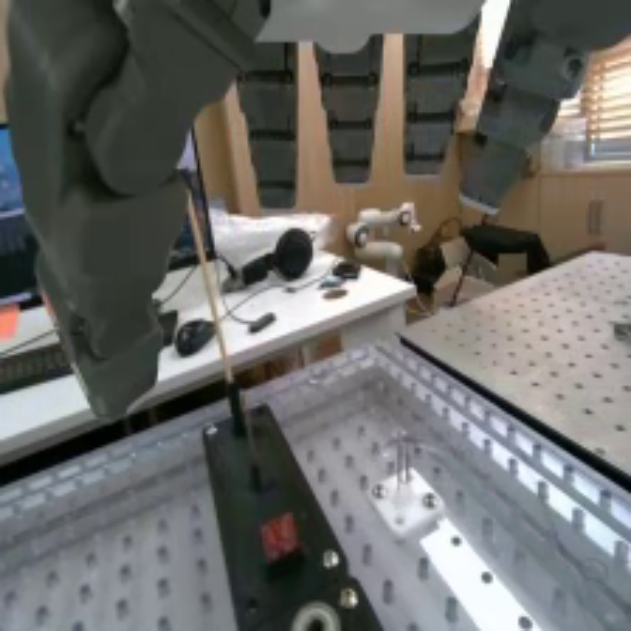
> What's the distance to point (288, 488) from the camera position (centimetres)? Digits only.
28.9
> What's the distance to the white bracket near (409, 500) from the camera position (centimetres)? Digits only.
26.0
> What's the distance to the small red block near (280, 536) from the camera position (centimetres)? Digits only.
23.4
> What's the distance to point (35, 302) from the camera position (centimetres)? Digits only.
92.0
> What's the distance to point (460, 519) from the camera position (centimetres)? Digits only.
25.1
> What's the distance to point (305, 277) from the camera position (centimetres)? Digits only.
106.1
